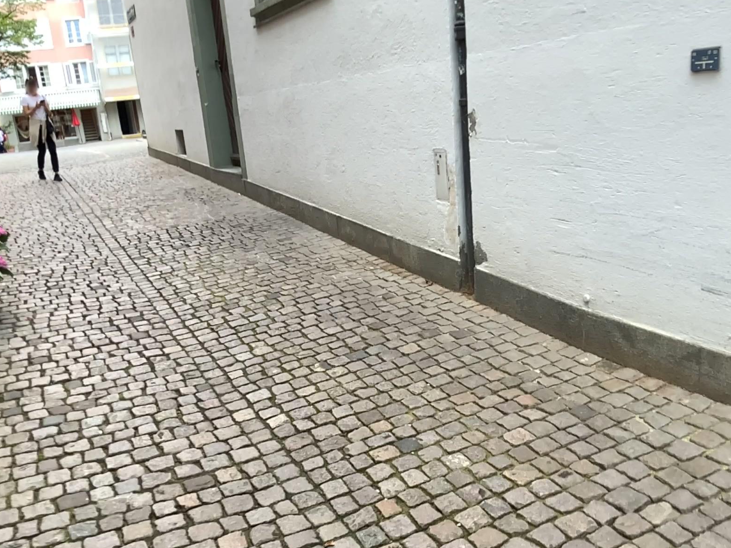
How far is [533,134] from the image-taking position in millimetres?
3443

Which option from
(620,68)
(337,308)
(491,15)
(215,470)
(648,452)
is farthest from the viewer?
(337,308)

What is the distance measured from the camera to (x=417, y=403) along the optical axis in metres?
3.03

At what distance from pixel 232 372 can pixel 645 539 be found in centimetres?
205

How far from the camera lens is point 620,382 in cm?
301

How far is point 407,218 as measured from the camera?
476 cm

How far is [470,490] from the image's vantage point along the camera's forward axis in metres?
2.41

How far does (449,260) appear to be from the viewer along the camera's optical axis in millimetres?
4354

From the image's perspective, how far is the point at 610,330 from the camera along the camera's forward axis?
3.20 metres

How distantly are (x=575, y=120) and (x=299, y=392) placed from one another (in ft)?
5.43

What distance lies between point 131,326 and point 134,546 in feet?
7.16

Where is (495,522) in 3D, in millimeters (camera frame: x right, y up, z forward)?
(391, -751, 2237)

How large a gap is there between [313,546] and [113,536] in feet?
2.11

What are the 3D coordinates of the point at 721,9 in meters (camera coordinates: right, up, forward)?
(1.17, 0.87, 2.52)

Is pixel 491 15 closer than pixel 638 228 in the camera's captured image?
No

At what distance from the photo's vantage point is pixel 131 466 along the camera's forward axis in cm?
272

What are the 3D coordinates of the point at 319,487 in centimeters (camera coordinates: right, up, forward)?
(-16, -73, 252)

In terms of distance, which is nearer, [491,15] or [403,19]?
[491,15]

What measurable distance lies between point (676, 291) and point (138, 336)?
9.00ft

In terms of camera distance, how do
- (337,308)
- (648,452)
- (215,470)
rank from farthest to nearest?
(337,308) → (215,470) → (648,452)

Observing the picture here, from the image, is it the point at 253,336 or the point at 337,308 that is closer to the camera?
the point at 253,336

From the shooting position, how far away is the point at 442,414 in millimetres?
2929

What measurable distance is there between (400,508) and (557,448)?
24.3 inches
